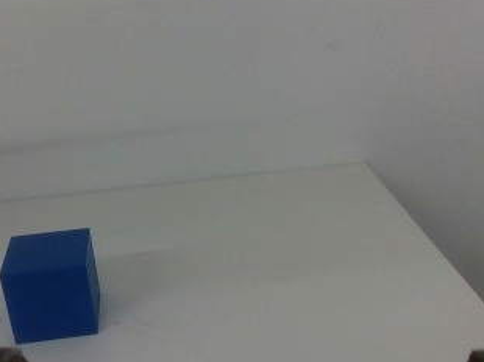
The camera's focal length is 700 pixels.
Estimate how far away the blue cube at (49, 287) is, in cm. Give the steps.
Real size ≈ 7.0 cm
Edge pixels: (43, 232), (56, 339)
Apparent size = √((56 - 43)² + (339 - 232)²) = 108 px
Distance = focal length · real size / apparent size = 700 · 7.0 / 108 = 45.4 cm
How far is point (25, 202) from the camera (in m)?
0.656
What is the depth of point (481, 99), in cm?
66.4
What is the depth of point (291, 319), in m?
0.452
